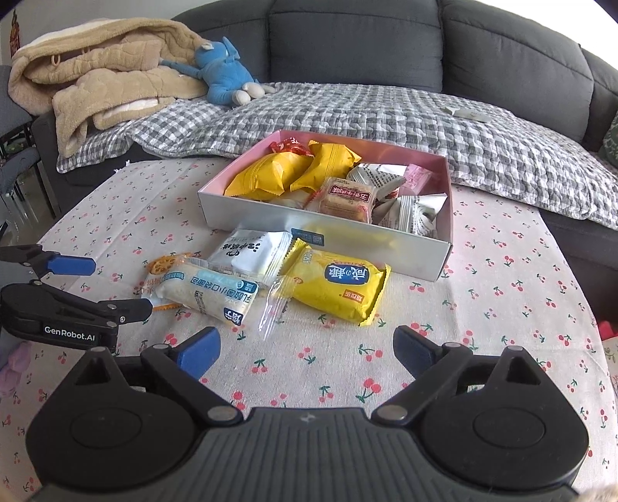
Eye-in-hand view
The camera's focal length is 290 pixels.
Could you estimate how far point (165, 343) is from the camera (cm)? 20.2 centimeters, roughly.
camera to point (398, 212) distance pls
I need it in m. Somewhere near 0.242 meters.
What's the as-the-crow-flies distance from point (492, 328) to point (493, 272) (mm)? Somewhere around 73 millimeters.
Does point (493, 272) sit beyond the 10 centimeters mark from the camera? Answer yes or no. Yes
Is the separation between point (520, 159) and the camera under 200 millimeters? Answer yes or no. No
